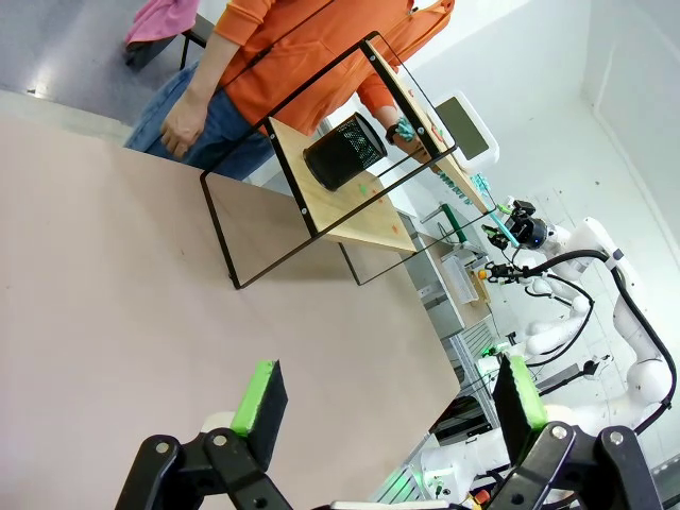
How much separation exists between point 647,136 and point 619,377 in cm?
211.8

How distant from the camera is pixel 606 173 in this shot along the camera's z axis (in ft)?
9.497

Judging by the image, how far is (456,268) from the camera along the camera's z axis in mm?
2199

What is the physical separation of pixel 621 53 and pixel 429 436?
2.793 meters

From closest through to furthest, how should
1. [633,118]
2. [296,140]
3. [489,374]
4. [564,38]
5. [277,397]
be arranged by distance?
[277,397] < [296,140] < [489,374] < [564,38] < [633,118]

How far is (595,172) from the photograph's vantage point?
2951 mm

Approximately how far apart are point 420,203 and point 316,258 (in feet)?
5.601

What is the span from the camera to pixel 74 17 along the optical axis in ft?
5.003

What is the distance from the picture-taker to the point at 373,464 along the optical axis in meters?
0.595

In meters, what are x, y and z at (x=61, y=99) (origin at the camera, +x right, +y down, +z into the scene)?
(-1.278, -0.740, 1.318)

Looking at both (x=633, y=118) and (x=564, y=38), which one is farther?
(x=633, y=118)

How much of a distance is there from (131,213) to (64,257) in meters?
0.126

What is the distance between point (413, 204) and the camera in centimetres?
231.3

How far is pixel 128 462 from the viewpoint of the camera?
0.952 ft

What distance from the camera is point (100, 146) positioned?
439 millimetres

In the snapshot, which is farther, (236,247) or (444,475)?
(444,475)

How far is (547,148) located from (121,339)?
3.782 m

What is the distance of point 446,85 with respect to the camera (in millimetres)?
2321

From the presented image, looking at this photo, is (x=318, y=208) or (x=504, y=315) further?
(x=504, y=315)

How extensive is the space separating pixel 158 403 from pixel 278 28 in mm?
656

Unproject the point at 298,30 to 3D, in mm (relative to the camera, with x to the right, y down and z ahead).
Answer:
(-80, -441, 643)

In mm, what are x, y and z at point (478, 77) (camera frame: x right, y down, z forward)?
(954, -1264, 2322)

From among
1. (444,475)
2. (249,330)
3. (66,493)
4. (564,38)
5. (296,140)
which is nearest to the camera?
(66,493)
